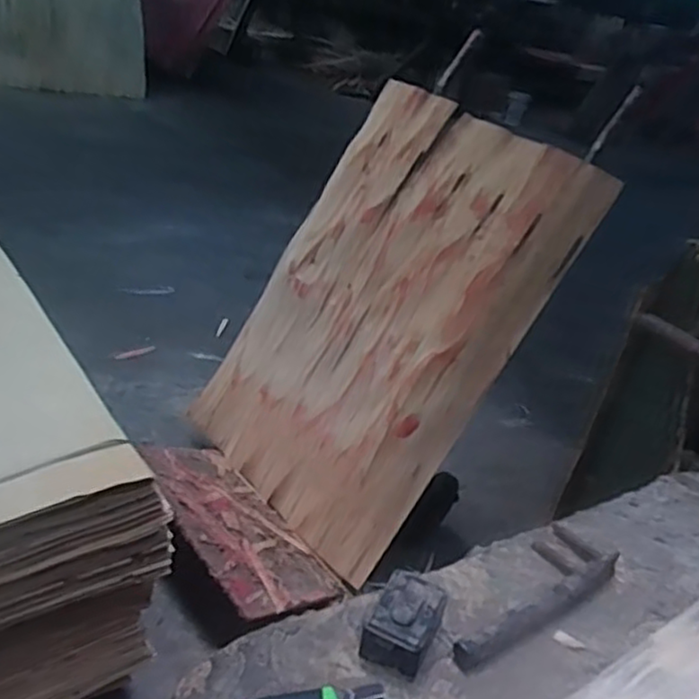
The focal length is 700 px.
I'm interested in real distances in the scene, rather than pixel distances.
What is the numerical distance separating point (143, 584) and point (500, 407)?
1836 mm

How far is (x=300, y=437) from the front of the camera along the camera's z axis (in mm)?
2026

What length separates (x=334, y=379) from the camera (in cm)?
200.8

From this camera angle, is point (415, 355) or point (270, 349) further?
point (270, 349)

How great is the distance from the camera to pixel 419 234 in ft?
6.379

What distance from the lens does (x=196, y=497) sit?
1840 millimetres

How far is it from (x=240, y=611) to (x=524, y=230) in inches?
44.66

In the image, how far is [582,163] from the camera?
1.685m

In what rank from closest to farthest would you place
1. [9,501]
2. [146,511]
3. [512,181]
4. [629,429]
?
[9,501] < [146,511] < [629,429] < [512,181]

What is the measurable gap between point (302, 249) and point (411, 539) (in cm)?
94.9

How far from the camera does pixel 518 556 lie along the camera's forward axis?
1.052 meters

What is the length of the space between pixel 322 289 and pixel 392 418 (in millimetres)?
473

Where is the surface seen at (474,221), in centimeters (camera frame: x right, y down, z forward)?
(33.2, -33.9, 184.4)

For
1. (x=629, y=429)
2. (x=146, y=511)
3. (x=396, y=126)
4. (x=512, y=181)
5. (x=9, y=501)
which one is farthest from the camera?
(x=396, y=126)

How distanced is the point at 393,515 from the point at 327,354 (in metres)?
0.498

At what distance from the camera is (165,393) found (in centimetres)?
250.5

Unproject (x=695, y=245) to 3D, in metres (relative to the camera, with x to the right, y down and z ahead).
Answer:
(0.617, -0.185, 1.241)

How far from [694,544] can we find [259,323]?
1.431 meters

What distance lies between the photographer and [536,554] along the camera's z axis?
1.058 metres

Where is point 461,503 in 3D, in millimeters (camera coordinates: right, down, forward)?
(370, 509, 2304)

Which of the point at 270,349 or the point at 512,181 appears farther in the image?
the point at 270,349

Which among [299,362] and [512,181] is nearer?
[512,181]

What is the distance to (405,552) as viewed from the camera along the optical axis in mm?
2104
